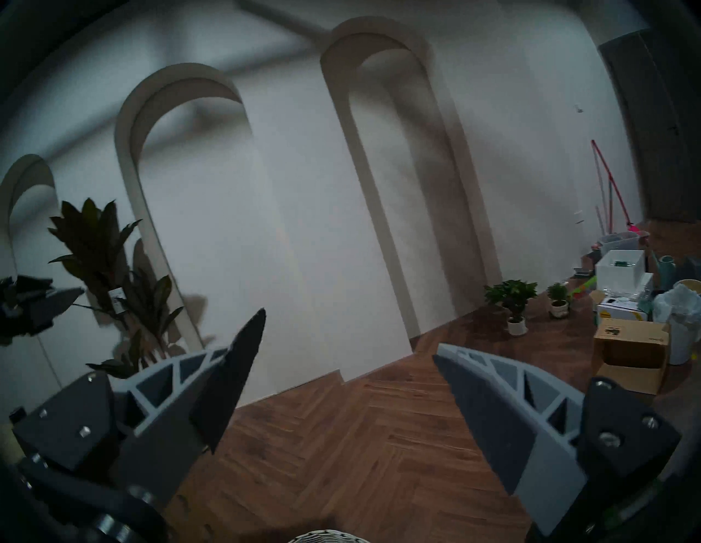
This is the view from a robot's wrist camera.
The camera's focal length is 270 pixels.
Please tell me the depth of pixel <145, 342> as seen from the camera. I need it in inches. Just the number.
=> 53.4
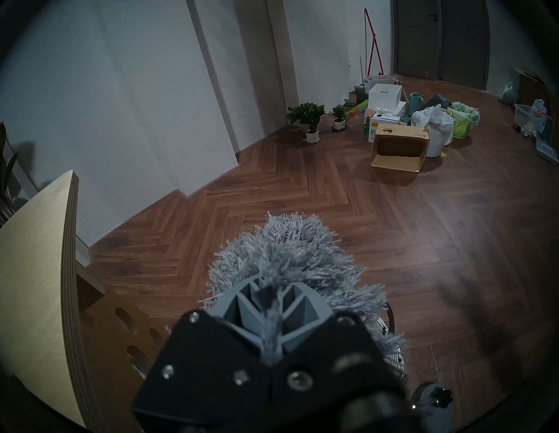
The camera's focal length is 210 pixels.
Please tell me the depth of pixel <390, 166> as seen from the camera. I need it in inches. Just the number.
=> 52.9
